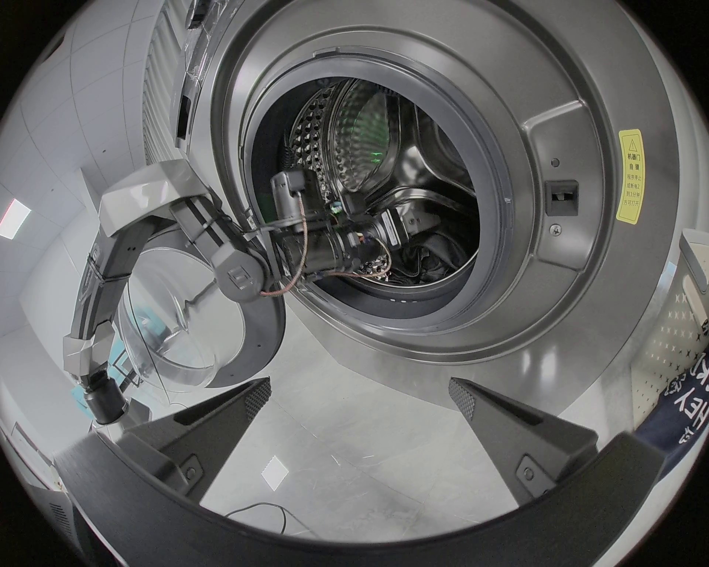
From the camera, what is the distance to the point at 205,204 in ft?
0.540

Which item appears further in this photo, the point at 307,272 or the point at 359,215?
the point at 359,215

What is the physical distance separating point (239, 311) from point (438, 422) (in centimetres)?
50.4

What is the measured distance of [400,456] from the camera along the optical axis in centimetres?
33.8

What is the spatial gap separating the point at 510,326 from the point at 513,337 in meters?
0.016

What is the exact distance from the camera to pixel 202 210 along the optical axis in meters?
0.161

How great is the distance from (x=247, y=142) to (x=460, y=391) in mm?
295

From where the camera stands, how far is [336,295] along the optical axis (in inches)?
12.84

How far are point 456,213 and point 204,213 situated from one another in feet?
1.433

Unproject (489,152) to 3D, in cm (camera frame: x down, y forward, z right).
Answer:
(-7.5, 8.2, 7.7)

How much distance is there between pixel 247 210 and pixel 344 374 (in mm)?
548

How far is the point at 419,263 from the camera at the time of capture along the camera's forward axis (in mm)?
321

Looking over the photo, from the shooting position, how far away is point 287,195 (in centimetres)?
18.4

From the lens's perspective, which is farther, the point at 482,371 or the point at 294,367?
the point at 294,367

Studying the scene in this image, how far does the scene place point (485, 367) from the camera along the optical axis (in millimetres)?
202

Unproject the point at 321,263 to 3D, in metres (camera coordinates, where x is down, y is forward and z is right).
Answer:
(-0.021, 0.202, -0.035)

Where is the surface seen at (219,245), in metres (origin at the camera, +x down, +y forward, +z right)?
(-0.038, 0.169, -0.138)

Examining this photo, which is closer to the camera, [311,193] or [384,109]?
[311,193]

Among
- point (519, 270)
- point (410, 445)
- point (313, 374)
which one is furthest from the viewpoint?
point (313, 374)

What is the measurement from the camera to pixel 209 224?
163 millimetres

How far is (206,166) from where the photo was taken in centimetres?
24.9

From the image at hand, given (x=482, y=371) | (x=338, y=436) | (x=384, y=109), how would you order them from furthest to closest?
(x=338, y=436), (x=384, y=109), (x=482, y=371)

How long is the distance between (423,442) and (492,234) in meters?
0.465
